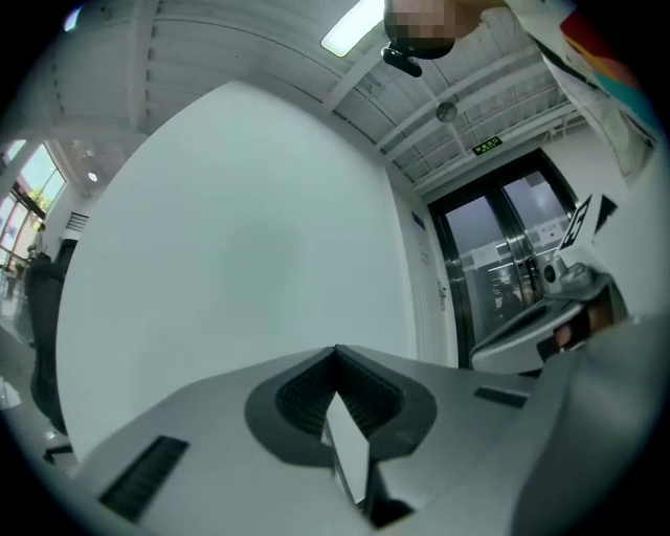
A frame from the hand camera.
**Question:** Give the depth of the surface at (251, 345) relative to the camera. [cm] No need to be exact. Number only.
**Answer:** 39

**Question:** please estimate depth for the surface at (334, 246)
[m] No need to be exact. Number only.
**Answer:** 0.70

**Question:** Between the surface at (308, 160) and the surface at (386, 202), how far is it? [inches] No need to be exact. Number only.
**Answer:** 28

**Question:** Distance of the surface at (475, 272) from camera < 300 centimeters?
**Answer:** yes

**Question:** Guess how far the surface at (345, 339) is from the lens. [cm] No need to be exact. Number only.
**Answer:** 60

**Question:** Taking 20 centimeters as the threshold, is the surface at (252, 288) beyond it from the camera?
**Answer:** yes

